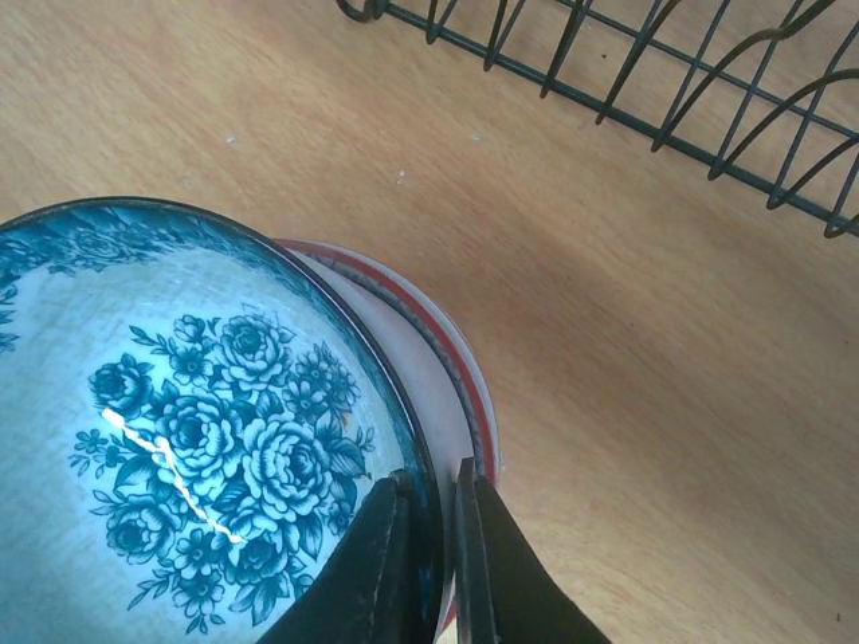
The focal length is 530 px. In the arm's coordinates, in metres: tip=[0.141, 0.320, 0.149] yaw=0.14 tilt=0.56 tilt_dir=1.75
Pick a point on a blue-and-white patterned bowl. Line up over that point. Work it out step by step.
Blue-and-white patterned bowl: pixel (204, 412)
Where the gripper would land: (429, 505)
Offset right in the image ≈ -0.058 m
Offset up in the image ≈ 0.013 m
Image right, in the arm's axes = (cos(yaw), sin(yaw)) = (cos(0.14), sin(0.14)) = (0.990, 0.140)
Image up, in the arm's axes = (-sin(yaw), cos(yaw)) = (-0.140, 0.990)
Move = offset right × image right + offset up × image up = -0.058 × (0.990, 0.140) + 0.013 × (-0.140, 0.990) = (-0.059, 0.005) m
New position = tip + move = (0.141, 0.320) + (-0.059, 0.005) = (0.082, 0.325) m
Distance to move = √((-0.059)² + 0.005²) = 0.059 m
Lined up before moving (within 0.02 m)? 0.059 ≥ 0.02, so no
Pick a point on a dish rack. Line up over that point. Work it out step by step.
Dish rack: pixel (714, 63)
Where the gripper would land: (429, 505)
Offset right in the image ≈ 0.126 m
Offset up in the image ≈ 0.166 m
Image right, in the arm's axes = (cos(yaw), sin(yaw)) = (cos(0.14), sin(0.14)) = (0.990, 0.140)
Image up, in the arm's axes = (-sin(yaw), cos(yaw)) = (-0.140, 0.990)
Move = offset right × image right + offset up × image up = 0.126 × (0.990, 0.140) + 0.166 × (-0.140, 0.990) = (0.102, 0.182) m
New position = tip + move = (0.141, 0.320) + (0.102, 0.182) = (0.243, 0.502) m
Distance to move = √(0.102² + 0.182²) = 0.209 m
Lined up before moving (within 0.02 m)? 0.209 ≥ 0.02, so no
